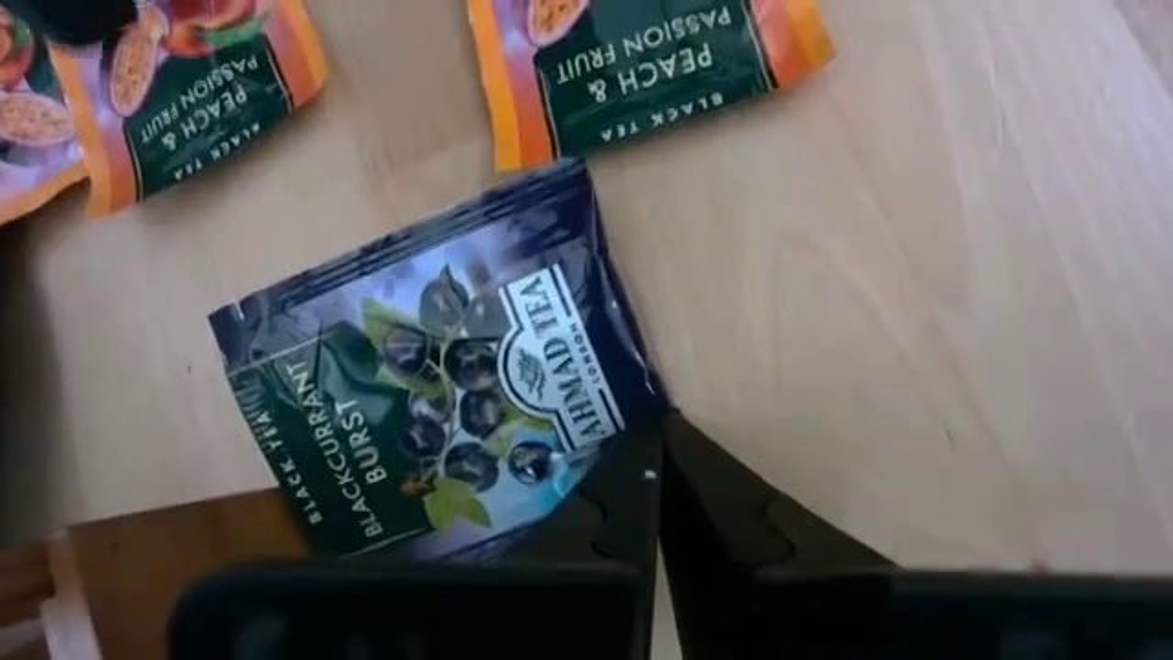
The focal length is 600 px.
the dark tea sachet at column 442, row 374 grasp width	6.9 cm
